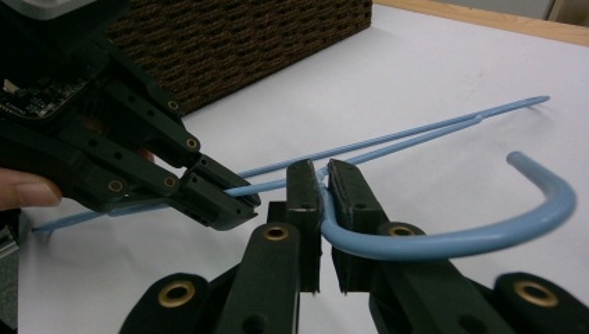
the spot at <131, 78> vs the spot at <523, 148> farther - The spot at <523, 148>.
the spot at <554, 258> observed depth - 15.6 cm.
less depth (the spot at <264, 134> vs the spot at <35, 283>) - The spot at <35, 283>.
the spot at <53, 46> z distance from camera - 10.0 cm.
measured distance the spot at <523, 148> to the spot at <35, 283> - 34.4 cm.
